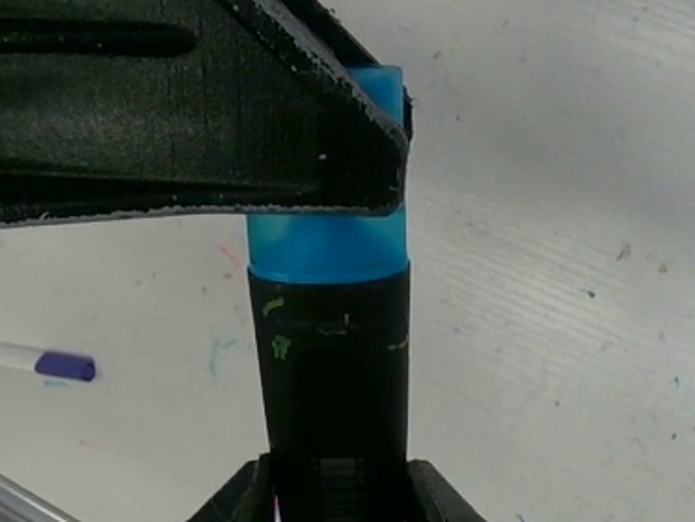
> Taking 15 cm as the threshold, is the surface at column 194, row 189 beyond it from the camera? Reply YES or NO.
NO
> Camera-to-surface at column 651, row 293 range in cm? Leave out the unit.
27.6
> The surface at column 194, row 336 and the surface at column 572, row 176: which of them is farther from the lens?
surface at column 194, row 336
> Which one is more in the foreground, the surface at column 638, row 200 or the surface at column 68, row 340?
surface at column 638, row 200
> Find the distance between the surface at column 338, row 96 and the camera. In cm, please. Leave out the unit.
9.8
